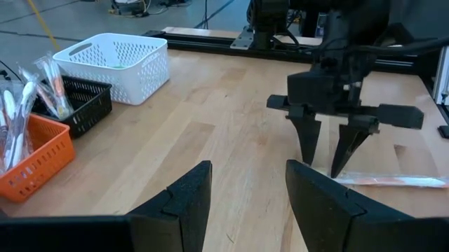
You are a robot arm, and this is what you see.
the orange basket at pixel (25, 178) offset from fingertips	left 26.7 cm, down 10.2 cm and forward 15.0 cm
